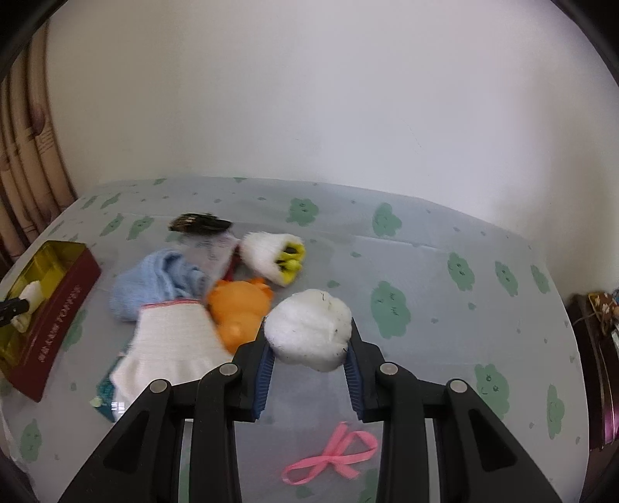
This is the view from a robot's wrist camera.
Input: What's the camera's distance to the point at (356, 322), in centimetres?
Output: I'd say 21.0 cm.
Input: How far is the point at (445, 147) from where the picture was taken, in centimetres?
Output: 28.0 cm.
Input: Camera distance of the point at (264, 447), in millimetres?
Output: About 130 mm from the camera.
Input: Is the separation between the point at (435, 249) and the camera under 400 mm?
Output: Yep
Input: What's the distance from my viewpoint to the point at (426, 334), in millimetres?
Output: It's about 198 mm away.
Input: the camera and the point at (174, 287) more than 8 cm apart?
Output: Yep
